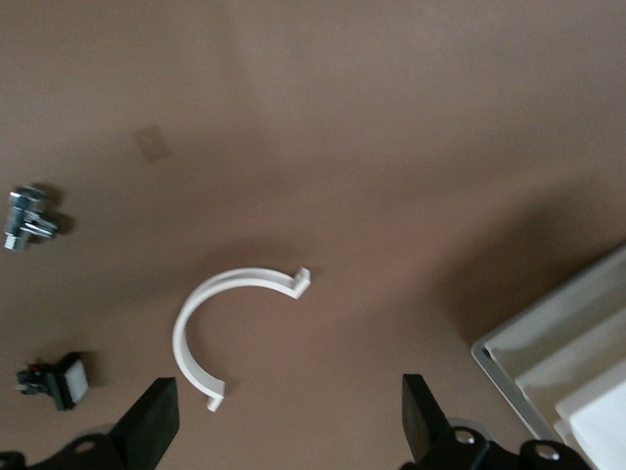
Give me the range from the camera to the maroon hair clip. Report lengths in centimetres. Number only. Can't see any maroon hair clip.
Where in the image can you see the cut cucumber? Cut cucumber not visible.
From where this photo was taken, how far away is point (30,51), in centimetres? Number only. 30.4
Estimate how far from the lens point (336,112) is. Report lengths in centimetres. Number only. 35.5
